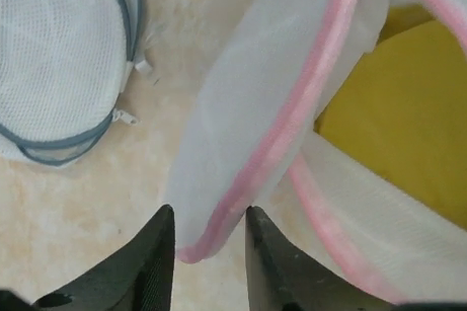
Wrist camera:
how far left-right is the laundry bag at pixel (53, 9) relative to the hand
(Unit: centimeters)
left 12.7
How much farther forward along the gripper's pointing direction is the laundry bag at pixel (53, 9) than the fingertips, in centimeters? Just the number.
23.8
